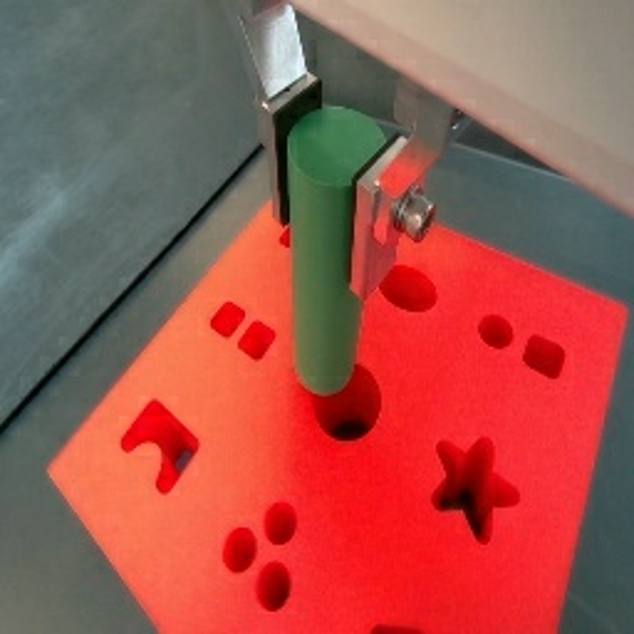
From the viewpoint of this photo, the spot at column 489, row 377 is 19.6 cm away.
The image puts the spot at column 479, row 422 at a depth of 18.5 cm.
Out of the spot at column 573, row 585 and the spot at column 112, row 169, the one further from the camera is the spot at column 112, row 169.
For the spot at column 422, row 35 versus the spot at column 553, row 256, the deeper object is the spot at column 553, row 256.
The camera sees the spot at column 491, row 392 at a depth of 19.2 cm.
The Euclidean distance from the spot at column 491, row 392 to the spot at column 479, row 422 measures 1.5 cm.
